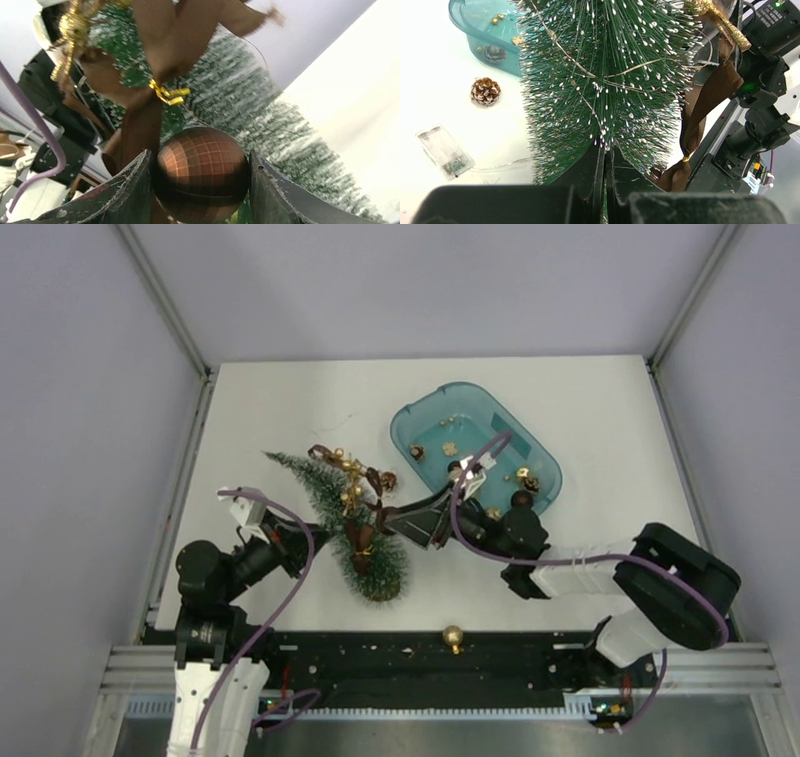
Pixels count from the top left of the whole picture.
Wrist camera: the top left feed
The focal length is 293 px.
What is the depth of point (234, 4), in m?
0.145
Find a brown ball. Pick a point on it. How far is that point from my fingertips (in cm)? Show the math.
Where the fingertips would meet: pixel (203, 158), depth ~ 14.9 cm
Brown ball: pixel (200, 164), depth ~ 12.3 cm
Forward = object depth - fingertip depth = 12.3 - 14.9 = -2.6 cm
Right of the fingertips ~ -0.1 cm
Down from the fingertips ~ -0.1 cm
Straight-line distance = sqrt(forward**2 + right**2 + down**2) = sqrt((-2.6)**2 + (-0.1)**2 + (-0.1)**2) = 2.6 cm
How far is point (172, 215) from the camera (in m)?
0.130
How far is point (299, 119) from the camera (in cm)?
19.4
